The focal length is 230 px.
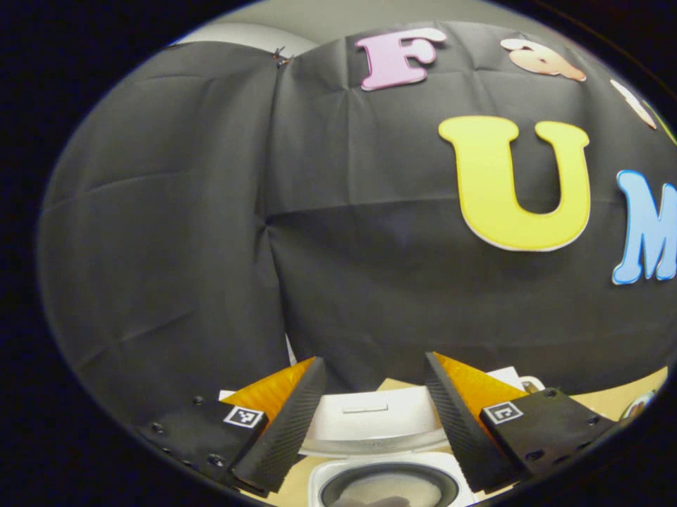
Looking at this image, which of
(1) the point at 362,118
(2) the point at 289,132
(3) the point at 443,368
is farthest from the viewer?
(2) the point at 289,132

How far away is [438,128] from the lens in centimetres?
39.6

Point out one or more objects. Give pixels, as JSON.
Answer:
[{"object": "cooker", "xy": [382, 450]}]

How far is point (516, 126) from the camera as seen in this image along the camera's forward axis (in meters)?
0.297

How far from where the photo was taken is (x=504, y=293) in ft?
1.280

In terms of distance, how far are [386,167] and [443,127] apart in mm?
174

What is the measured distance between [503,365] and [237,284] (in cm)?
77.4

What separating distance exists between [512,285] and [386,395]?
42.7 cm

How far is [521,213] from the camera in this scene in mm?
341

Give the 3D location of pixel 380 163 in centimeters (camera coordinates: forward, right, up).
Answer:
(48.4, 9.2, 24.3)

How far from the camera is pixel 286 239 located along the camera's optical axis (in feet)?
2.185

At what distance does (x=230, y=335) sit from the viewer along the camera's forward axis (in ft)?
1.809

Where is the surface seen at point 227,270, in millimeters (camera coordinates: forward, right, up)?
(563, -306, -52)

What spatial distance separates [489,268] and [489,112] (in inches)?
16.30

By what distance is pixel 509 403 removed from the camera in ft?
0.170

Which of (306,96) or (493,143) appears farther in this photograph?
(306,96)

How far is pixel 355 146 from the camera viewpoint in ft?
1.661

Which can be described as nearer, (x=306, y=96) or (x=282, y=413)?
(x=282, y=413)
